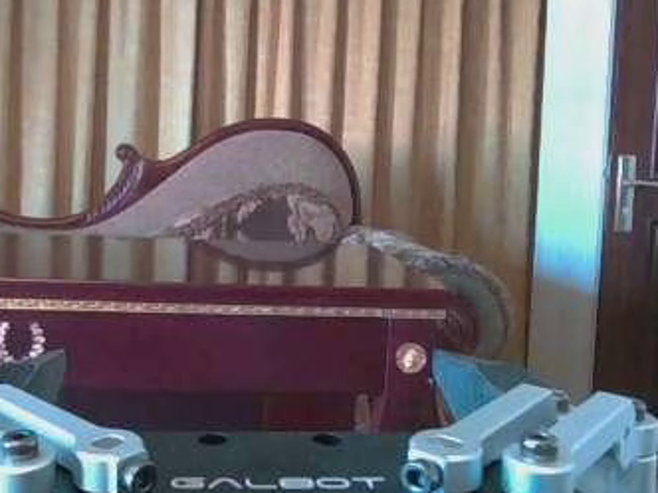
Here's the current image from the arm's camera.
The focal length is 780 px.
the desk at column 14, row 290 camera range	1.0 m
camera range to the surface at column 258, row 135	2.6 m
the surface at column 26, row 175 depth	3.0 m
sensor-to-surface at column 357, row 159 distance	3.3 m
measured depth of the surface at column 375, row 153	3.3 m
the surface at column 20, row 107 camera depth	3.0 m
